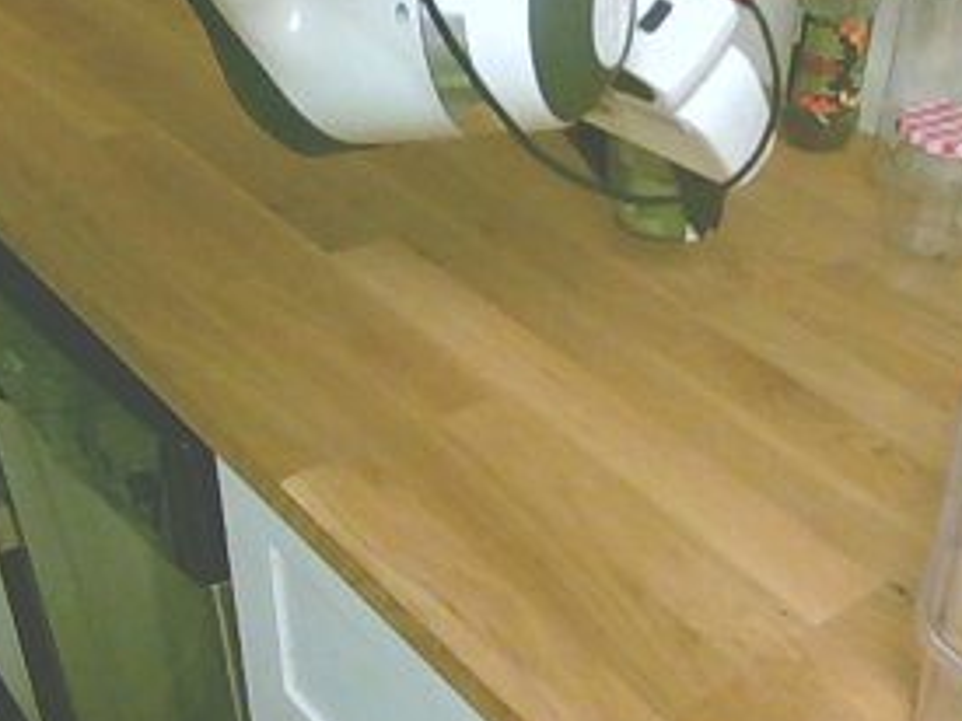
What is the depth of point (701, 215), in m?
0.854
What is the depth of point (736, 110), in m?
0.725
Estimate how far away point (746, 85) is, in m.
0.725
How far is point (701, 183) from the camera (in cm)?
82.4
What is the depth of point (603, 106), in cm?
77.9
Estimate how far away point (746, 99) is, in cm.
72.8
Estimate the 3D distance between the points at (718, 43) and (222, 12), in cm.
24.4
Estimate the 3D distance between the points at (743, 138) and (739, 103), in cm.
2.1
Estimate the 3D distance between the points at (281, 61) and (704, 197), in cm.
30.5
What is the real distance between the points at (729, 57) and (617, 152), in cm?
18.4
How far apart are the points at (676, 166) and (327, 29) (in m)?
0.259
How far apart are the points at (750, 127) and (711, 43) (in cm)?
5.9
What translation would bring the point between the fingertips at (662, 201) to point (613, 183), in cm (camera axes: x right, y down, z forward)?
-3.2, -1.2, 0.4
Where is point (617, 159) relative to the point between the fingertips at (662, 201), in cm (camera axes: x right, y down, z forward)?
-2.9, -2.6, -0.6
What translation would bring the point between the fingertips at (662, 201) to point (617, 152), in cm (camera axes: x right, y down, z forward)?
-2.9, -3.0, -1.0
